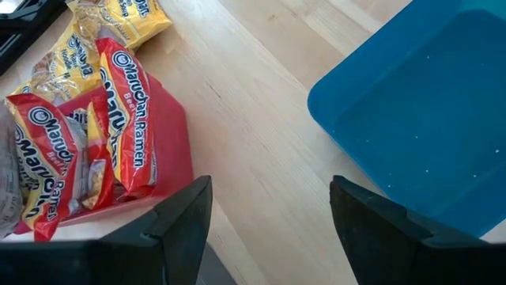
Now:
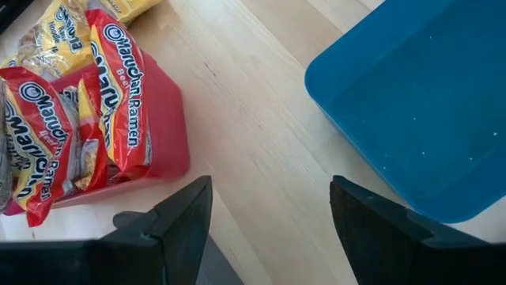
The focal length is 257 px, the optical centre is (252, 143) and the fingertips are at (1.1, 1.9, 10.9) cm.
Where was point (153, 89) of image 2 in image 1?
[159, 110]
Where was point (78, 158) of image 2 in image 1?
[84, 177]
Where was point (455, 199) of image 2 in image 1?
[461, 217]
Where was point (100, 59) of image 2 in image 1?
[109, 84]
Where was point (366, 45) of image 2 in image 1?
[366, 68]
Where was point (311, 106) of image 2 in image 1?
[314, 127]
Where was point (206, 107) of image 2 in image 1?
[211, 127]
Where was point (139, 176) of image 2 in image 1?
[145, 195]
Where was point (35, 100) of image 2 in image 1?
[44, 123]
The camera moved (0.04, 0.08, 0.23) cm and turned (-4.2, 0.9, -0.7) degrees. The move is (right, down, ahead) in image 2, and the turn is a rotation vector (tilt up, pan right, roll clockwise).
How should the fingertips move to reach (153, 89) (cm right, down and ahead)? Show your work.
Match in image 1: (159, 110)
Lens distortion: small
Without the rotation = (159, 110) rotated by (4.2, -0.9, 0.7) degrees = (154, 89)
Disparity in x = 154 − 153 = 1 px, too small to triangulate
Depth ≈ 21.4 cm
Right of the camera = (x − centre x) × depth / focal length = (153 − 252) × 21.4 / 257 = -8.2 cm
Down from the camera = (y − centre y) × depth / focal length = (89 − 143) × 21.4 / 257 = -4.5 cm
From the fingertips = (right, down, depth) − fingertips = (-8.2, -4.5, 21.4) − (1.1, 1.9, 10.9) = (-9.3, -6.4, 10.5) cm
Between the fingers? no
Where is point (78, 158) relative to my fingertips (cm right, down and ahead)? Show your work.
Match in image 1: (84, 177)
Lens distortion: small
Without the rotation = (84, 177) rotated by (4.2, -0.9, 0.7) degrees = (79, 156)
Disparity in y = 156 − 158 = -2 px, too small to triangulate
Depth ≈ 21.1 cm
Right of the camera = (x − centre x) × depth / focal length = (78 − 252) × 21.1 / 257 = -14.3 cm
Down from the camera = (y − centre y) × depth / focal length = (158 − 143) × 21.1 / 257 = 1.2 cm
From the fingertips = (right, down, depth) − fingertips = (-14.3, 1.2, 21.1) − (1.1, 1.9, 10.9) = (-15.4, -0.7, 10.2) cm
Between the fingers? no
